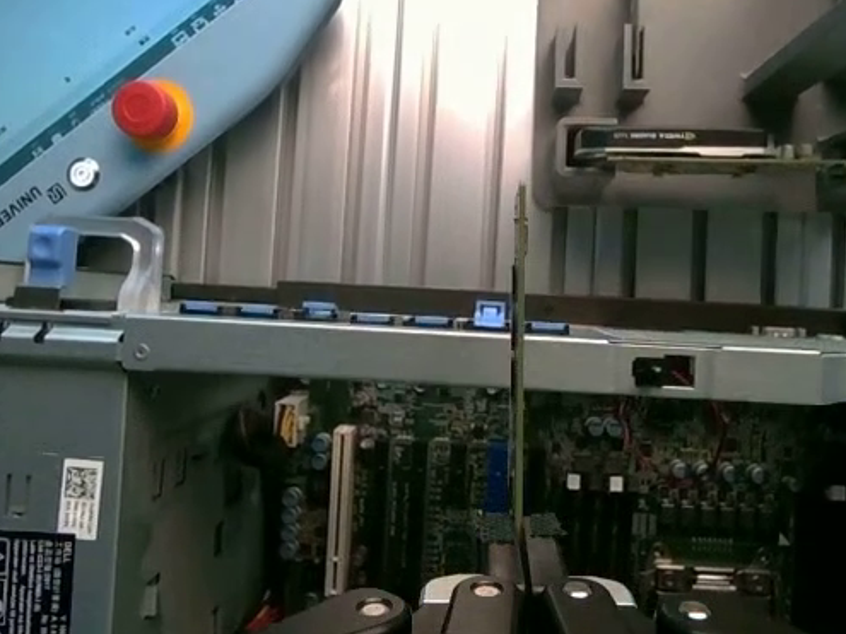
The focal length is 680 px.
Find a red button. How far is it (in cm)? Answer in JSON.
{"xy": [142, 106], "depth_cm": 33.1}
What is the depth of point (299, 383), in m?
0.362
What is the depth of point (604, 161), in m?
0.320
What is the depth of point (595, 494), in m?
0.354
